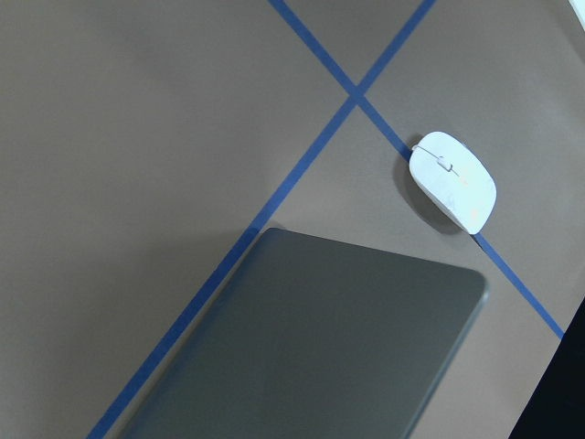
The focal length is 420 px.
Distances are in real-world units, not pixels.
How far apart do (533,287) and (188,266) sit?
0.38m

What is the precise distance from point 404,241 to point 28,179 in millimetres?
298

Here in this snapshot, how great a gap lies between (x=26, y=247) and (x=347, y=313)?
0.670 ft

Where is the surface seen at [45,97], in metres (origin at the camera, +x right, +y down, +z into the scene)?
(-0.153, -0.077, 0.262)

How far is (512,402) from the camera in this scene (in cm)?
46.4

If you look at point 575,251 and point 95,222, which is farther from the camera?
point 575,251

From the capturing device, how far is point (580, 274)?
50.3 cm

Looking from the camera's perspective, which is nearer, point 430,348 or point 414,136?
point 430,348

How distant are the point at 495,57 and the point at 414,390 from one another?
389 millimetres

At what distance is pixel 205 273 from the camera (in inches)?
12.33

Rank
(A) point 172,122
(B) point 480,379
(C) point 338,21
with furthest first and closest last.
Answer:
(B) point 480,379 → (C) point 338,21 → (A) point 172,122

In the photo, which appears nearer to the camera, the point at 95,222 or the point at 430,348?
the point at 430,348

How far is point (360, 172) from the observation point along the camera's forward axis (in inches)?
14.41

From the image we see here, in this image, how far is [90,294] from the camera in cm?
28.1

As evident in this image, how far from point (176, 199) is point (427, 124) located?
0.24 m

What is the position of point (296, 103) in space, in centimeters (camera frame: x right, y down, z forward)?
(0.3, -9.3, 33.7)

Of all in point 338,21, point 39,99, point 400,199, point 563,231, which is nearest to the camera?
point 39,99

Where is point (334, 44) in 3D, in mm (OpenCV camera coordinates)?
(34, -145, 347)

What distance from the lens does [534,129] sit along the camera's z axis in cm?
45.3

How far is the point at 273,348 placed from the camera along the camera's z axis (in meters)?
0.22

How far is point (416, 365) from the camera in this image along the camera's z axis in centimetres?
15.2

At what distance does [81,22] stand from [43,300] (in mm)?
178

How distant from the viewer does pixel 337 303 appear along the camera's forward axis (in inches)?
8.14
